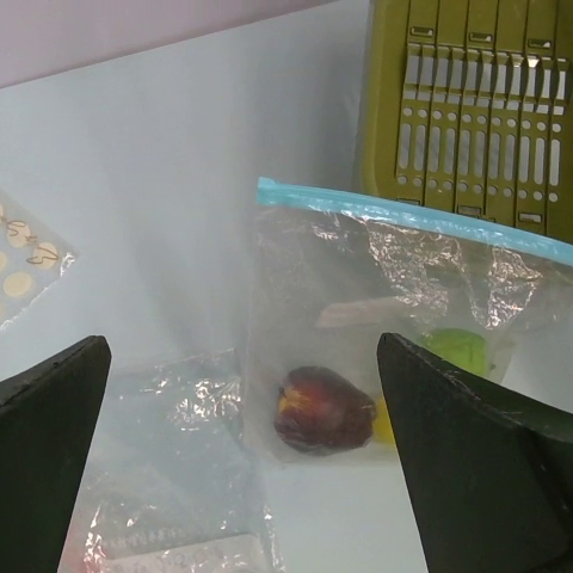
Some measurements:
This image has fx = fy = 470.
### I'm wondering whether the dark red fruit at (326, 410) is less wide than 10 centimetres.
Yes.

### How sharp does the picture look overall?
Slightly soft and grainy

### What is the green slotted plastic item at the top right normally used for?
It looks like a basket, normally used for holding or carrying things.

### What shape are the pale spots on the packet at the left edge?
Round

